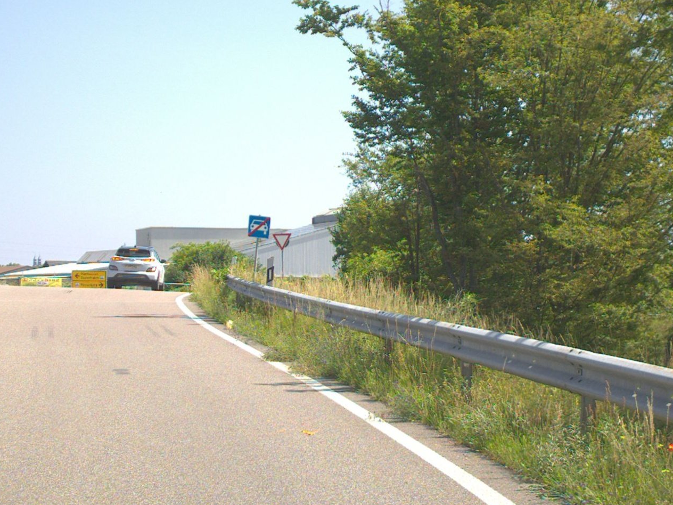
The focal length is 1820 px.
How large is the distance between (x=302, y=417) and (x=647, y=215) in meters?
17.9

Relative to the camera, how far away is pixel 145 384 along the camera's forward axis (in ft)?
63.9

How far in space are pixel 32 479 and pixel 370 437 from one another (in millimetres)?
3392

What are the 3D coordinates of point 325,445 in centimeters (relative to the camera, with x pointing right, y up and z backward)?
(-8, -146, -1387)

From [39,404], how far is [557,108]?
19.5 metres

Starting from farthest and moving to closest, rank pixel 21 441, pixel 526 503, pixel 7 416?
pixel 7 416, pixel 21 441, pixel 526 503

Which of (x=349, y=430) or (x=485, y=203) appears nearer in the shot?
(x=349, y=430)

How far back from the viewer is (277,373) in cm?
2123

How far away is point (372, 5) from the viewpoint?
36682mm

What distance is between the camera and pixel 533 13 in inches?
1334

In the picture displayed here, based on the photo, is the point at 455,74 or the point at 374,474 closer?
the point at 374,474

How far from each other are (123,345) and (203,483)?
14.8m

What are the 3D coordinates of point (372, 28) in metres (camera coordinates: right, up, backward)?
(0.72, 4.45, -36.61)

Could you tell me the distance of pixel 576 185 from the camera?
3385 centimetres

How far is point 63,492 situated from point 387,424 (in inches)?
185

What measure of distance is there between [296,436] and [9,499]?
3.95m

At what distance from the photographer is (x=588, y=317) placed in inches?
1294

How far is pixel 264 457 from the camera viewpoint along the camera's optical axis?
515 inches

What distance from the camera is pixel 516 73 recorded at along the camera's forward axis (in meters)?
33.6

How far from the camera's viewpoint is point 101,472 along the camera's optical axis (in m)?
12.3

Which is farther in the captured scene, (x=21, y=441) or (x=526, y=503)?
(x=21, y=441)

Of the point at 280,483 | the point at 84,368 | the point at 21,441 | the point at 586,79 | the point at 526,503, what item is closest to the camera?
the point at 526,503

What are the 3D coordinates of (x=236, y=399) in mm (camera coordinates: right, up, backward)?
(-991, -1440, -17988)
